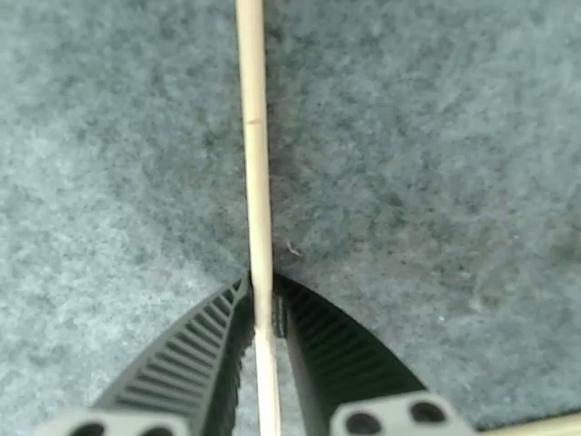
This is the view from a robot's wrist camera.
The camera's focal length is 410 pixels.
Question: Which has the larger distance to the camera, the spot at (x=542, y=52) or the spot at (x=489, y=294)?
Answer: The spot at (x=489, y=294).

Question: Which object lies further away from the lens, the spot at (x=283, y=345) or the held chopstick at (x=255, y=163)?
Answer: the spot at (x=283, y=345)

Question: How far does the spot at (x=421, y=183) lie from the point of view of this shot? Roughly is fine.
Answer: About 11 centimetres from the camera.

